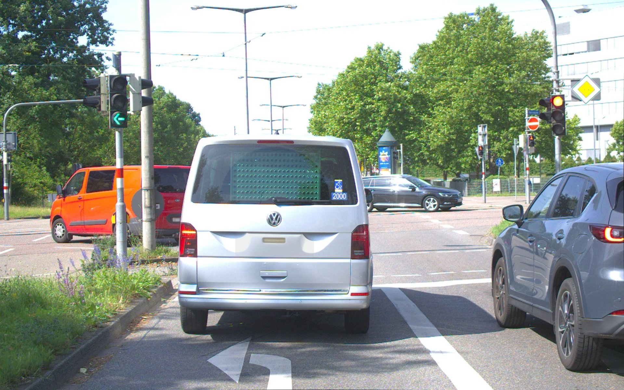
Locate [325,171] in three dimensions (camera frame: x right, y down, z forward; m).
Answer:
(0.15, -0.18, 10.10)

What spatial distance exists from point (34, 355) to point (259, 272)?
2340 millimetres

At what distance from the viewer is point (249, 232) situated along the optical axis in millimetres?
9884

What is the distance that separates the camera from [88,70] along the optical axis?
237ft

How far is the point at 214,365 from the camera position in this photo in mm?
9127

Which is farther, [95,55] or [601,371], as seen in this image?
[95,55]

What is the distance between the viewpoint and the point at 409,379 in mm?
8589

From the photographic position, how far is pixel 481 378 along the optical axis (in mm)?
8540

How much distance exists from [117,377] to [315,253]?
2.20 m

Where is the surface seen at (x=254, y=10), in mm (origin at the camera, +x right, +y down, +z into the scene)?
(-2772, -9048, 56067)

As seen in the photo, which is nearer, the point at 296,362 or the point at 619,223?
the point at 619,223

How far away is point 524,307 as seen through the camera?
1084cm

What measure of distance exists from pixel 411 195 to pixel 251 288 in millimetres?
33952

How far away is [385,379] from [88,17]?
211 feet

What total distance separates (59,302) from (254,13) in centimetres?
4596

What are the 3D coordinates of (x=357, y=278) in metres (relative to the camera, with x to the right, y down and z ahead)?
(0.43, 0.77, 9.92)

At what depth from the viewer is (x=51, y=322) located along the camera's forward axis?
1003 cm

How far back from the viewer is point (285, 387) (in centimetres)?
813

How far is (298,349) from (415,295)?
5001mm

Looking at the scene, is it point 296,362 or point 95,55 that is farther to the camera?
point 95,55

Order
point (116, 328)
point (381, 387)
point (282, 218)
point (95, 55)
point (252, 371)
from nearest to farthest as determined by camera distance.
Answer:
1. point (381, 387)
2. point (252, 371)
3. point (282, 218)
4. point (116, 328)
5. point (95, 55)

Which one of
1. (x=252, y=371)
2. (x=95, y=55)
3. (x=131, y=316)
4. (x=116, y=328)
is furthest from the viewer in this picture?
(x=95, y=55)

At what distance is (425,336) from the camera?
10.8 m
